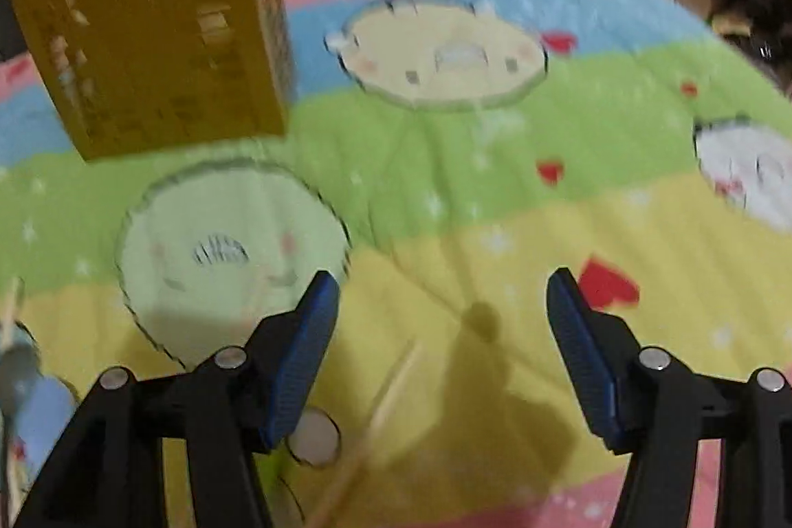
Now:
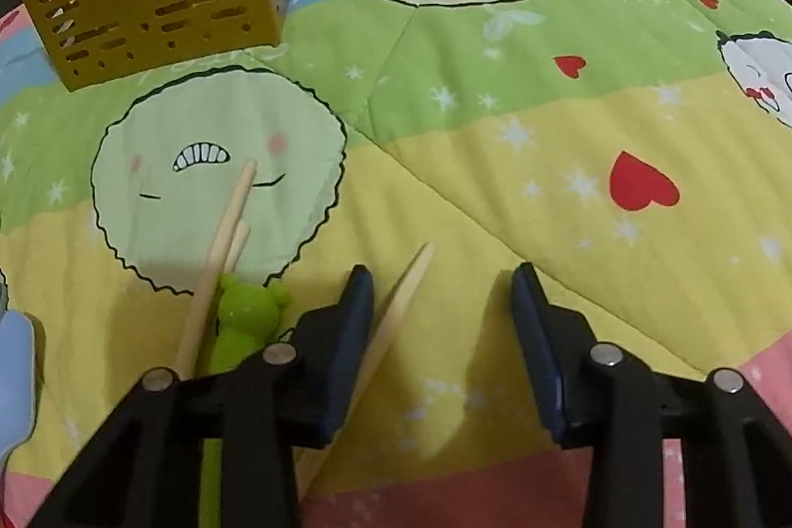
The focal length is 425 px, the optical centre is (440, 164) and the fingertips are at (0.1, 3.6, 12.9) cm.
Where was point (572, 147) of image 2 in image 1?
[547, 252]
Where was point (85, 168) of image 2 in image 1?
[109, 248]
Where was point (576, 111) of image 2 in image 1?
[553, 218]
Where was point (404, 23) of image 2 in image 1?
[401, 125]
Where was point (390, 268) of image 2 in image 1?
[386, 358]
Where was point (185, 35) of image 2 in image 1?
[197, 123]
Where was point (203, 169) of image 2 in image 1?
[222, 262]
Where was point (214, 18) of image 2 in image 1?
[224, 110]
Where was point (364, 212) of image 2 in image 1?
[364, 309]
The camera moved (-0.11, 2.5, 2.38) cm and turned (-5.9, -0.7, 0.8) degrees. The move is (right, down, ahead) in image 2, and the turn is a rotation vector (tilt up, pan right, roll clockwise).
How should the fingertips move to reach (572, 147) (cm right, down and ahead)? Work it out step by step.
Same point in image 1: (547, 252)
Lens distortion: too large to triangulate
Estimated depth ≈ 15.0 cm
Right of the camera = (x - centre x) · depth / focal length = (572 - 440) · 15.0 / 425 = 4.7 cm
Down from the camera = (y - centre y) · depth / focal length = (147 - 164) · 15.0 / 425 = -0.6 cm
Offset = (right, down, depth) - fingertips = (4.7, -0.6, 15.0) - (0.1, 3.6, 12.9) = (4.6, -4.2, 2.1) cm
If I closed now, would that point be between the fingertips? no
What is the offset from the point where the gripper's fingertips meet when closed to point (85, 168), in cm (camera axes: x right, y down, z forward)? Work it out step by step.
Same point in image 1: (109, 248)
Lens distortion: too large to triangulate
Estimated depth ≈ 14.3 cm
Right of the camera ≈ -16.2 cm
Down from the camera ≈ 0.2 cm
Offset = (right, down, depth) - fingertips = (-16.2, 0.2, 14.3) - (0.1, 3.6, 12.9) = (-16.3, -3.4, 1.4) cm
If I closed now, would that point be between the fingertips? no
